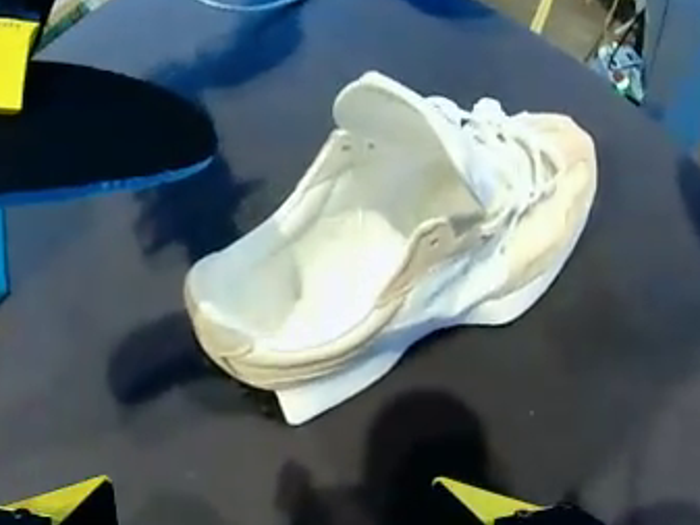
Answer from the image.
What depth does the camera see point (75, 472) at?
10.8 inches.
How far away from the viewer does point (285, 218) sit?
9.4 inches.
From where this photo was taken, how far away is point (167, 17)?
23.2 inches.
